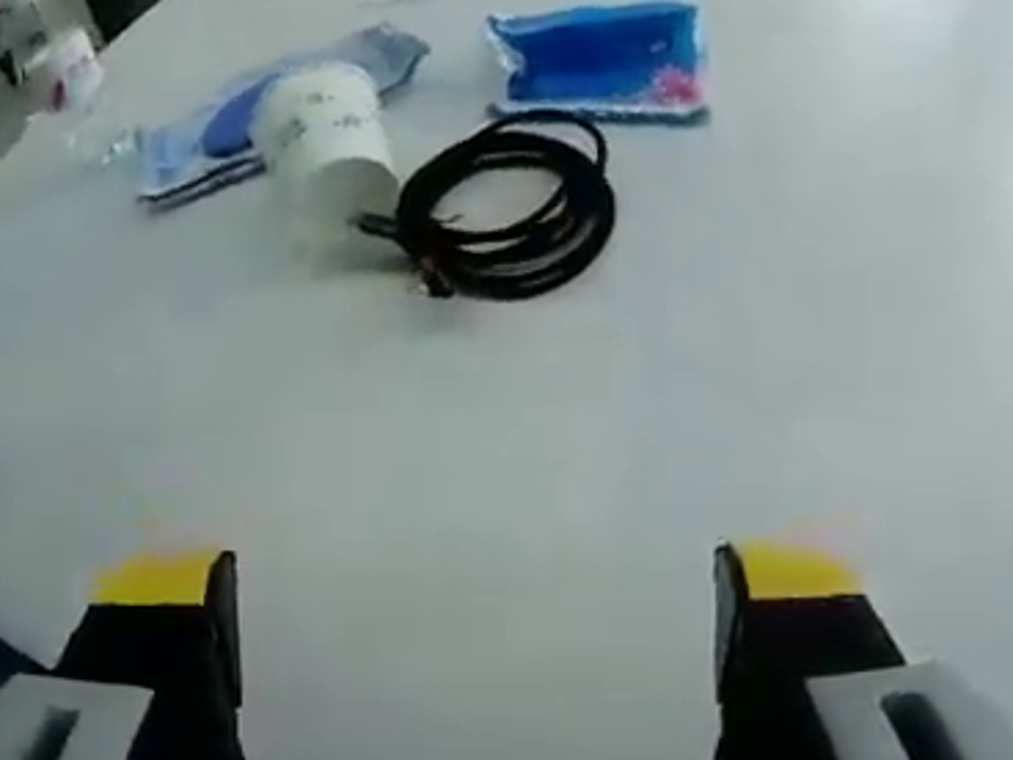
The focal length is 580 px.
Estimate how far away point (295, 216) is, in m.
0.253
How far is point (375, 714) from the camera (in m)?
0.144
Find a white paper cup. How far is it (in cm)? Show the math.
Position in the image: (317, 133)
Edges: (273, 176), (382, 122)
Size in the image = √((382 − 273)² + (176 − 122)²) = 122 px
Real size ≈ 5.6 cm
Distance from the camera = focal length × real size / size in the image = 580 × 5.6 / 122 = 26.6 cm
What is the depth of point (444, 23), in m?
0.431
